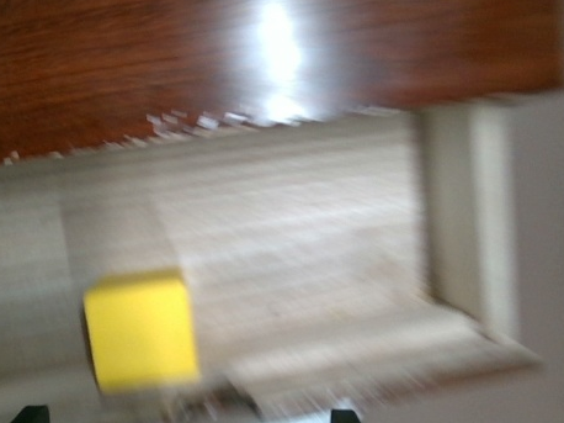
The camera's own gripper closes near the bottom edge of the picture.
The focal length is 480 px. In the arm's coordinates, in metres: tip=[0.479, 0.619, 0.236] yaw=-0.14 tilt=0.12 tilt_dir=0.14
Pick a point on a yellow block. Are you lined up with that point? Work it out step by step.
Yellow block: at (139, 320)
Going straight down, the gripper lands at: (185, 350)
Gap right in the image ≈ -0.023 m
Gap up in the image ≈ 0.017 m
Image right, in the arm's axes = (cos(yaw), sin(yaw)) = (cos(-0.14), sin(-0.14)) = (0.990, -0.140)
Image up, in the arm's axes = (-sin(yaw), cos(yaw)) = (0.140, 0.990)
Move = gap right * image right + gap up * image up = -0.023 * (0.990, -0.140) + 0.017 * (0.140, 0.990) = (-0.020, 0.020) m
New position = tip + move = (0.479, 0.619) + (-0.020, 0.020) = (0.459, 0.639) m
Distance to move = sqrt((-0.020)^2 + 0.020^2) = 0.028 m
Lined up (within 0.02 m)? 0.028 >= 0.02, so no
